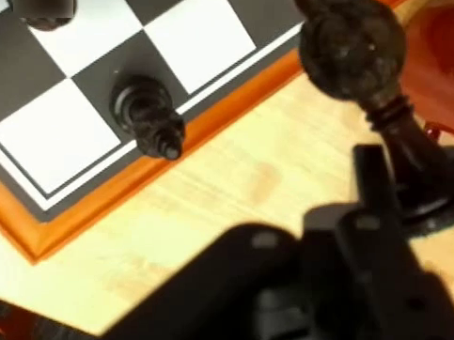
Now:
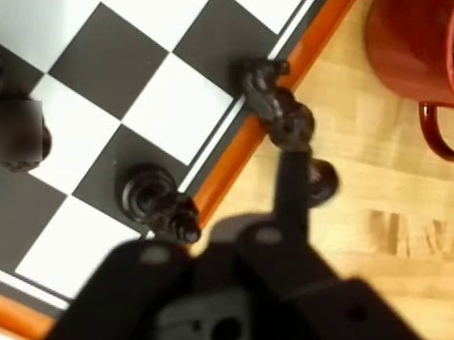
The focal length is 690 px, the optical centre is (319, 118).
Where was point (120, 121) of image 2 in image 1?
[142, 26]
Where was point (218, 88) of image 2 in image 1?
[245, 32]
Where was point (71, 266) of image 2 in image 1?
[44, 148]
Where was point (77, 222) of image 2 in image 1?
[66, 106]
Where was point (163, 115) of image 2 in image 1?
[184, 36]
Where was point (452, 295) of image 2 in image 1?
hidden
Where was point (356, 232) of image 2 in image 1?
hidden
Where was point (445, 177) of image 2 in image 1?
hidden
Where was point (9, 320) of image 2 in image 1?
out of view
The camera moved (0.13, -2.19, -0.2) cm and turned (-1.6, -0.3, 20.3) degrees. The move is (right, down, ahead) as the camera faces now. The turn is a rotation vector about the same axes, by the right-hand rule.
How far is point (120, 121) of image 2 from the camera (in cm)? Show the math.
Match in image 1: (142, 26)
Lens distortion: small
With the camera's turn undone = (142, 26) rotated by (1.6, 0.3, -20.3) degrees = (121, 74)
Disparity in y = 74 − 121 = -47 px
Pixels from centre = 74 − 118 = -44 px
Depth = (focal length × move down − pixels from centre × move ahead) / disparity = (690 × (-2.19) − (-44) × (-0.2)) / (-47) = (-1511.1 − 8.8) / (-47) = -1519.9 / (-47) = 32.3 cm
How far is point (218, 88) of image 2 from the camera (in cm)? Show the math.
Match in image 1: (245, 32)
Lens distortion: small
With the camera's turn undone = (245, 32) rotated by (1.6, 0.3, -20.3) degrees = (220, 43)
Disparity in y = 43 − 88 = -45 px
Pixels from centre = 43 − 118 = -75 px
Depth = (focal length × move down − pixels from centre × move ahead) / disparity = (690 × (-2.19) − (-75) × (-0.2)) / (-45) = (-1511.1 − 15) / (-45) = -1526.1 / (-45) = 33.9 cm
